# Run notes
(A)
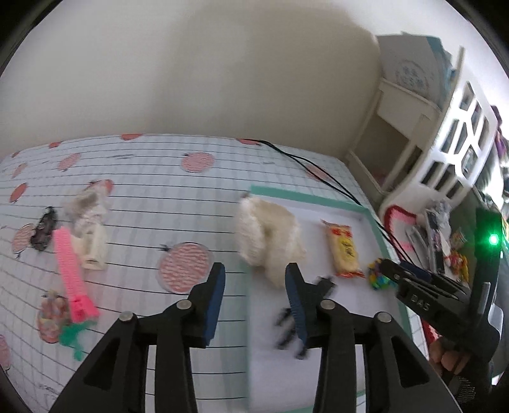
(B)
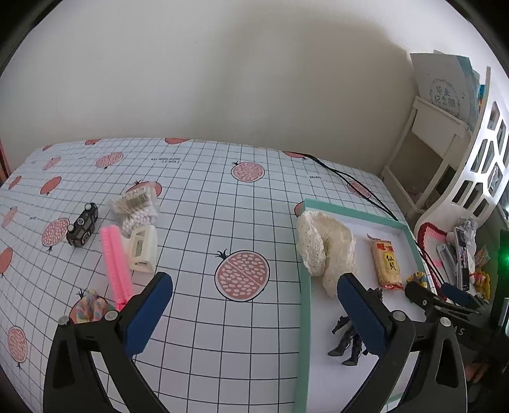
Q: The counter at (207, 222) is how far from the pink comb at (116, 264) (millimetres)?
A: 140
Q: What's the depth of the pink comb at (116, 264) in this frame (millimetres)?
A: 160
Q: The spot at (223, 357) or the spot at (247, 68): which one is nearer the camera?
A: spot at (223, 357)
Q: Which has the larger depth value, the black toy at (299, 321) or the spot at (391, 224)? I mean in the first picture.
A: spot at (391, 224)
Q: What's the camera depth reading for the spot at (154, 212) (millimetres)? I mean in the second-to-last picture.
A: 256
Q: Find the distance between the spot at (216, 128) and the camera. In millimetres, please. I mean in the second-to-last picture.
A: 495
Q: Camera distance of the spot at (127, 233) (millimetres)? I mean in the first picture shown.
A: 223
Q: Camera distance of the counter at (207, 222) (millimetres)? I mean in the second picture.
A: 271
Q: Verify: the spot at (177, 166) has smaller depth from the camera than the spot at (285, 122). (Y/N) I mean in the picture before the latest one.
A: Y.
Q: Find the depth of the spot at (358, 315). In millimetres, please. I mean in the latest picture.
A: 76
